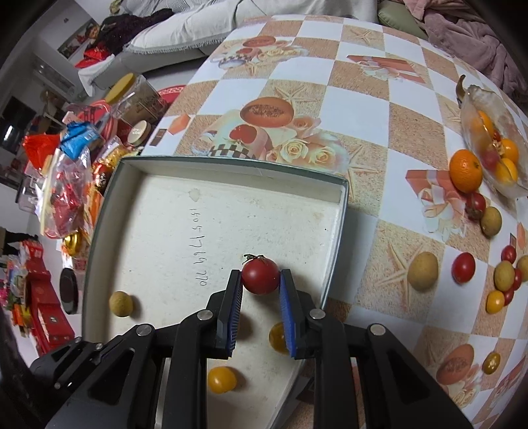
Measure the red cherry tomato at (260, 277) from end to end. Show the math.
Physical size ≈ 2.3 cm
Endpoints: (260, 255), (260, 294)
Size in the image = 294 − 255 = 39 px
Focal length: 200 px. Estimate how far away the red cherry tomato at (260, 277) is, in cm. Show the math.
Distance = focal length × physical size ÷ size in the image = 200 × 2.3 ÷ 39 = 11.8 cm
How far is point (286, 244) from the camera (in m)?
0.138
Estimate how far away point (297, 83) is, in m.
0.173
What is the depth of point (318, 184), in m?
0.121
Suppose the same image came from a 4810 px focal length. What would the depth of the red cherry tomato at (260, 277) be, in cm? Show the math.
Distance = focal length × physical size ÷ size in the image = 4810 × 2.3 ÷ 39 = 283.7 cm
